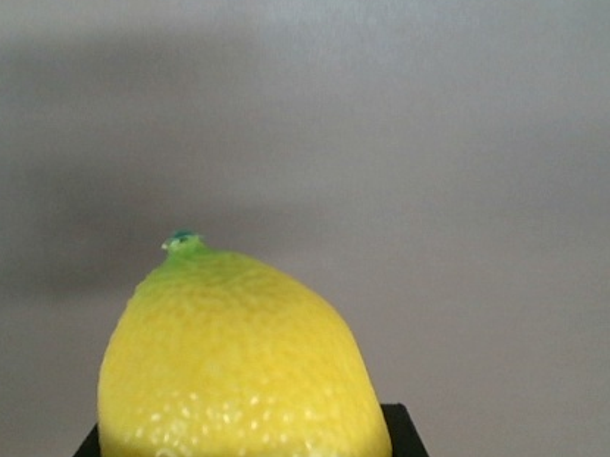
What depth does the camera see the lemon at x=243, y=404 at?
approximately 10.4cm
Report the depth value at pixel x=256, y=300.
approximately 11.9cm
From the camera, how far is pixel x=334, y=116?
approximately 33.9cm
